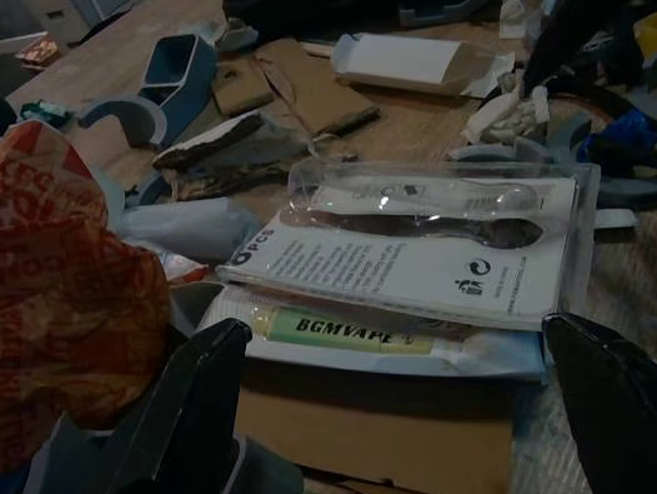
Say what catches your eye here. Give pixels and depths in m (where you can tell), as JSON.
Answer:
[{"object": "yellow-green label", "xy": [344, 328], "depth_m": 0.187}, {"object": "clear blister pack", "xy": [435, 244]}]

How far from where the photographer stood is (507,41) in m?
0.352

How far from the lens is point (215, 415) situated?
0.280 ft

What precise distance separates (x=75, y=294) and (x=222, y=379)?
0.152 m

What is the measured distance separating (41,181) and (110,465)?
0.192 meters

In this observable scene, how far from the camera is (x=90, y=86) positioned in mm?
504

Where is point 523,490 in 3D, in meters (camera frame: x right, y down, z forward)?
(0.062, 0.078, 0.159)

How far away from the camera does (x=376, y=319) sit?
185 mm

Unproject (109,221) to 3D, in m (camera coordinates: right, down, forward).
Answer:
(-0.116, -0.013, 0.273)

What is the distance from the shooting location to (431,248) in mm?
205

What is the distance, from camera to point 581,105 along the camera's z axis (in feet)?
0.928

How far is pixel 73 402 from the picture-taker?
210mm

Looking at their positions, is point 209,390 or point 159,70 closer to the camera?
point 209,390

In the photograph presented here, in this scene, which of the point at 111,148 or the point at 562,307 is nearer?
the point at 562,307

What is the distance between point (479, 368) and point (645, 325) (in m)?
0.074

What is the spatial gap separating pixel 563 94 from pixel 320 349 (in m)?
0.218

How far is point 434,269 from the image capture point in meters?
0.194
